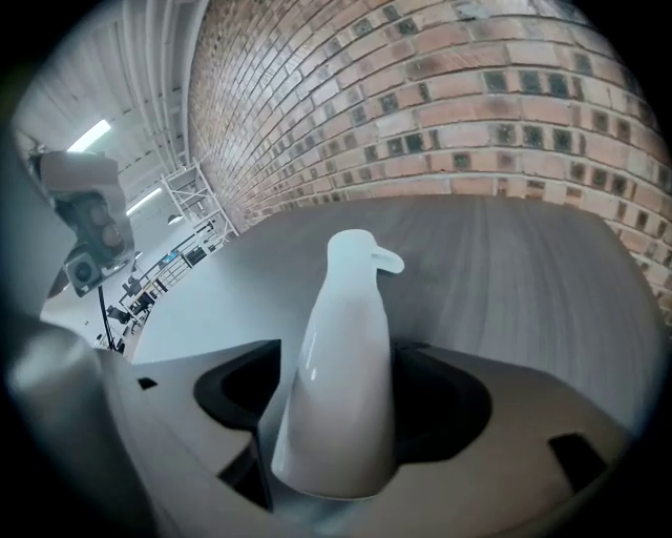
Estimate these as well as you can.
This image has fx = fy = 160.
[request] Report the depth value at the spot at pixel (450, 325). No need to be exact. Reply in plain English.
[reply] Along the camera's viewing axis, the spot at pixel (450, 325) is 11 cm out.
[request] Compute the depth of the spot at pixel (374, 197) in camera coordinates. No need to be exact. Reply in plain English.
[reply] The spot at pixel (374, 197) appears at a camera distance of 52 cm.
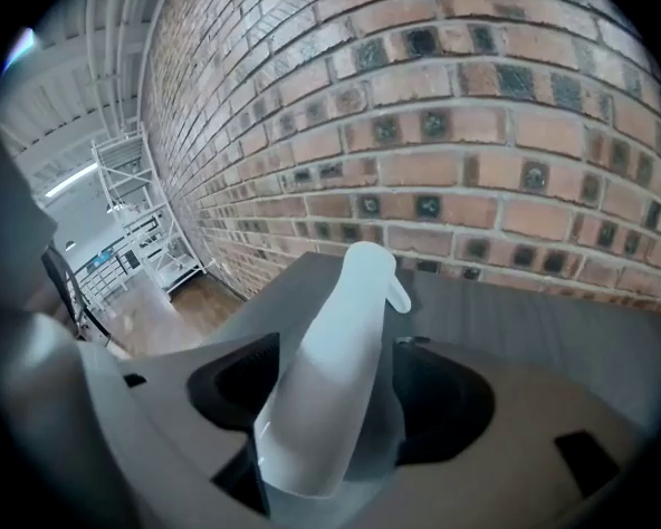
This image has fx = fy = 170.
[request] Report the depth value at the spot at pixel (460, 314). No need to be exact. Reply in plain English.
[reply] Along the camera's viewing axis, the spot at pixel (460, 314) is 14 cm out.
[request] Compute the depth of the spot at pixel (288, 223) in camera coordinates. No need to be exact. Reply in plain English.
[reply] The spot at pixel (288, 223) appears at a camera distance of 45 cm.
